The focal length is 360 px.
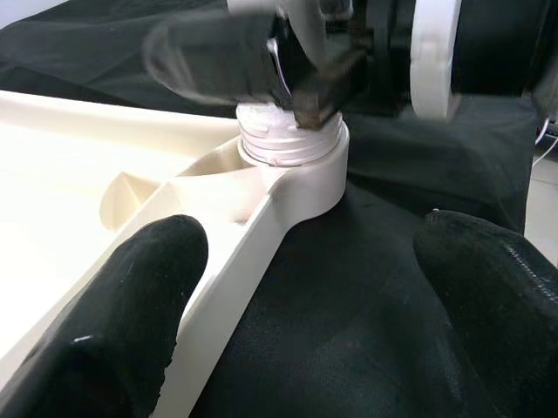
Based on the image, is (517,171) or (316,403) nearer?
(316,403)

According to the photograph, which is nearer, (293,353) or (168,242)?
(168,242)

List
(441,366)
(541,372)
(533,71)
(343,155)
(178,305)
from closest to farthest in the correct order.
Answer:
(541,372), (178,305), (533,71), (441,366), (343,155)

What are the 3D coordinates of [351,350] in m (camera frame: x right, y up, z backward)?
(0.025, -0.052, -0.128)

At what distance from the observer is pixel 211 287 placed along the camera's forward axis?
0.114 metres

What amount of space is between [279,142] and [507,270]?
9.8 centimetres

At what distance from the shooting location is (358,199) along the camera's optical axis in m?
0.182

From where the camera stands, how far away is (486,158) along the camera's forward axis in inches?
7.63

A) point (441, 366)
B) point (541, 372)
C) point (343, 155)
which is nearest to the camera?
point (541, 372)

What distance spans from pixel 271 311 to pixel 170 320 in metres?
0.074

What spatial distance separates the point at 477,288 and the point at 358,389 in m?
0.066

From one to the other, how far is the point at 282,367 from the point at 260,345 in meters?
0.012

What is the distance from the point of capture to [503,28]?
93mm

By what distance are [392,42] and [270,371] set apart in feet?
0.380

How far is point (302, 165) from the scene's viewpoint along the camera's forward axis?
0.151 meters

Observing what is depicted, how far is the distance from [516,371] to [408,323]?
0.072 metres

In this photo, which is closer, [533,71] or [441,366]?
[533,71]

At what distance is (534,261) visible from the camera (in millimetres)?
65

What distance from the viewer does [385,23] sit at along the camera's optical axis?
0.327 ft

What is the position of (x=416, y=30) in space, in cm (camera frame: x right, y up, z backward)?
(3.7, 5.0, -9.8)

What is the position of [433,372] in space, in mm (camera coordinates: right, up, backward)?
(51, -56, -120)

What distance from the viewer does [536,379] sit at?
58mm

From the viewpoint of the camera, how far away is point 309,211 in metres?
0.172
